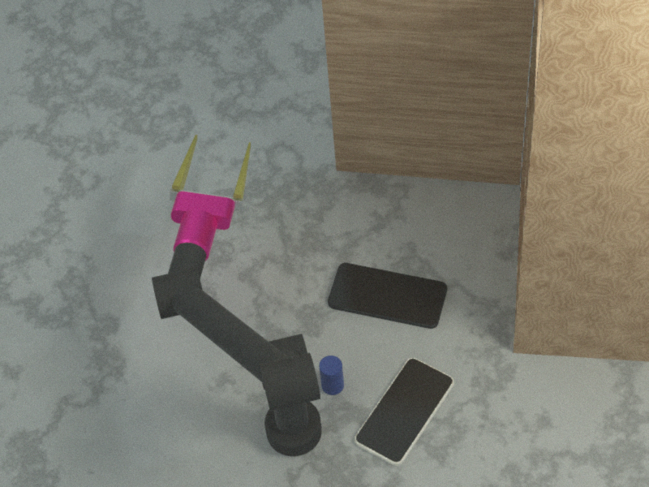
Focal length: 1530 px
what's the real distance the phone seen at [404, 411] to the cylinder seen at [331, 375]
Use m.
My estimate is 0.1 meters.
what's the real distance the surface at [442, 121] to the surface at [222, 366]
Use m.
My estimate is 0.5 meters.
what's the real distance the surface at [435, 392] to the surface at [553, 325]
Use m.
My estimate is 0.2 meters.
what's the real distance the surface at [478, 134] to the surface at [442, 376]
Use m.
My estimate is 0.3 meters.
